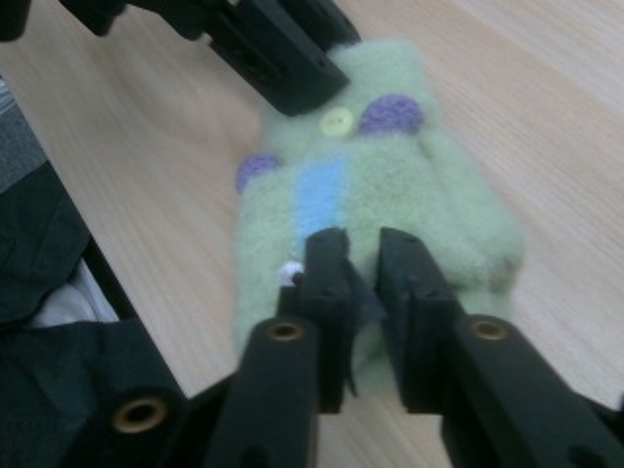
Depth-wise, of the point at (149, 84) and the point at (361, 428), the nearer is the point at (361, 428).
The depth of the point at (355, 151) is 12.7 centimeters.
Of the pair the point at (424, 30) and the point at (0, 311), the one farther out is the point at (0, 311).
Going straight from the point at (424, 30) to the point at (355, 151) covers 9.7 centimeters.
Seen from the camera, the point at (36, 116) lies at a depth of 21.4 centimeters.
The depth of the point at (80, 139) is 20.3 centimeters.
